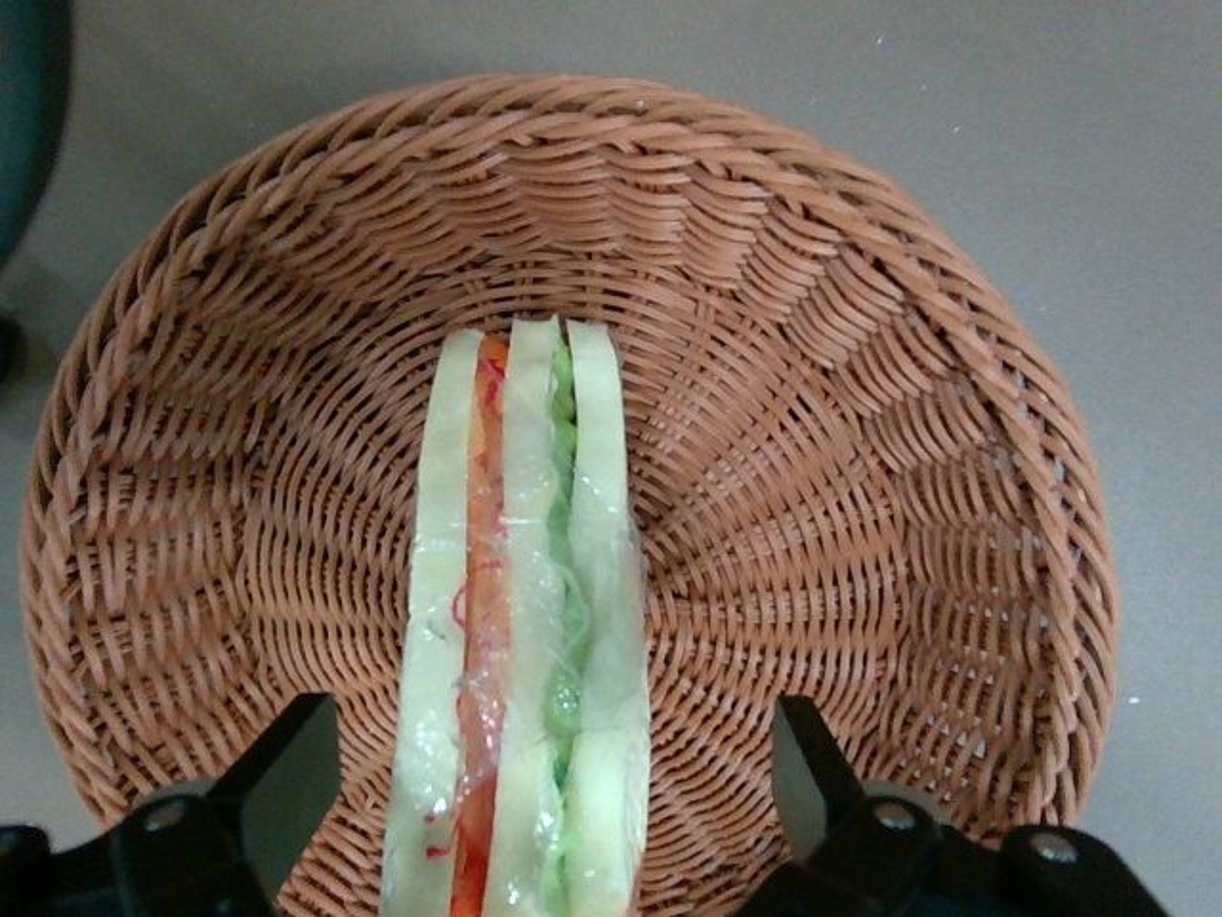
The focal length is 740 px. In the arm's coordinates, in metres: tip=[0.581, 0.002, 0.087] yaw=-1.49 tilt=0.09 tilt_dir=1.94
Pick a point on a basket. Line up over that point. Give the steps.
Basket: pixel (867, 505)
Going straight down, the gripper lands at: (561, 705)
Offset right in the picture: about 0.084 m
Offset up in the picture: about 0.028 m
Picture right, in the arm's axes = (cos(yaw), sin(yaw)) = (cos(-1.49), sin(-1.49)) = (0.081, -0.997)
Picture up, in the arm's axes = (-sin(yaw), cos(yaw)) = (0.997, 0.081)
Move = offset right * picture right + offset up * picture up = 0.084 * (0.081, -0.997) + 0.028 * (0.997, 0.081) = (0.035, -0.081) m
Target = tip + move = (0.581, 0.002) + (0.035, -0.081) = (0.616, -0.079) m
Distance to move = sqrt(0.035^2 + (-0.081)^2) = 0.088 m
Lined up already (within 0.02 m)? 0.088 >= 0.02, so no
